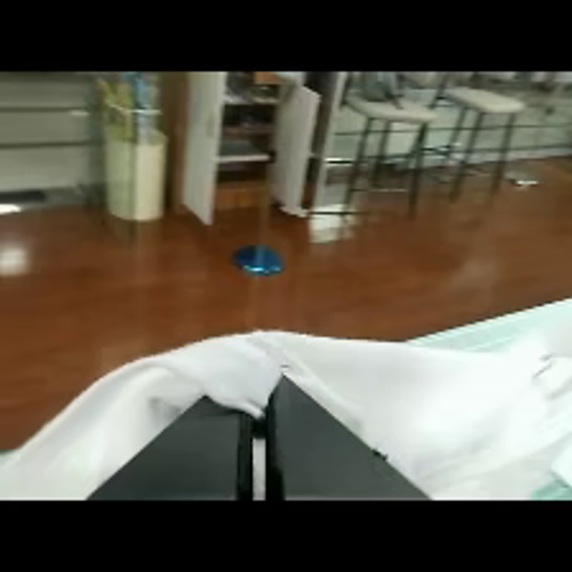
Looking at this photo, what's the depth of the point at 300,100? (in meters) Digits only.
3.09
